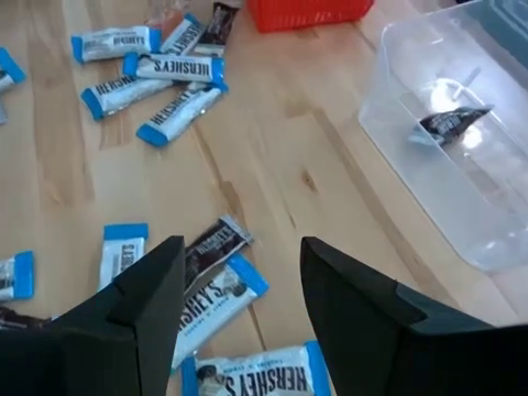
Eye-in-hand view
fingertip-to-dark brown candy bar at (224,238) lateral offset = Left by 0.6 centimetres
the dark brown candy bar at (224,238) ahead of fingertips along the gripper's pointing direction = 14.0 centimetres
